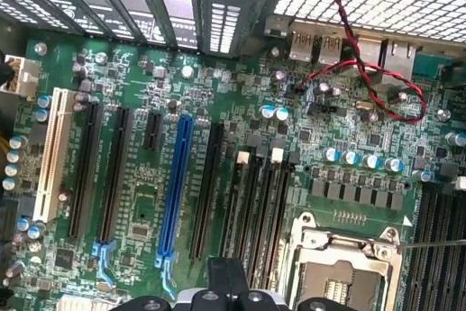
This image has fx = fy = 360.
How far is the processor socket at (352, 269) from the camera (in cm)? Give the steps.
Real size ≈ 7.7 cm
Edge pixels: (284, 257), (399, 278)
Apparent size = √((399 - 284)² + (278 - 257)²) = 117 px
Depth = focal length · real size / apparent size = 360 · 7.7 / 117 = 23.7 cm
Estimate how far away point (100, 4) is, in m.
0.17
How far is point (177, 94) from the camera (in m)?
0.24
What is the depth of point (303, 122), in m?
0.23
